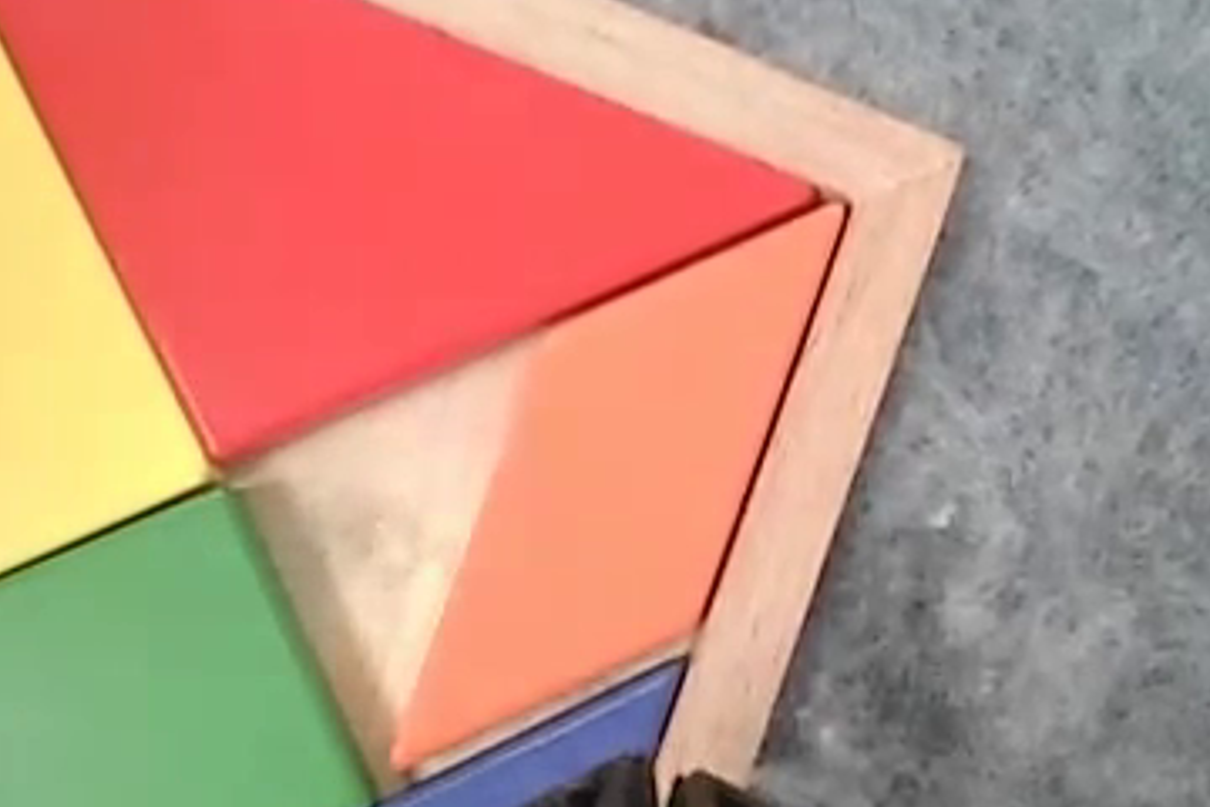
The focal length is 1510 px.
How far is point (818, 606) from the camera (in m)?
0.169
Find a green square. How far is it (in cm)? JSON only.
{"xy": [122, 701], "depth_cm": 15.0}
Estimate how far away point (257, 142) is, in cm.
15.2
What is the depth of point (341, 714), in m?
0.156
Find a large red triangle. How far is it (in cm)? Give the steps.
Location: (341, 200)
Edges: (194, 415), (363, 5)
Size in the image = √((363 − 194)² + (415 − 5)²) = 443 px
True size ≈ 4.5 cm
Distance = focal length × true size / size in the image = 1510 × 4.5 / 443 = 15.3 cm
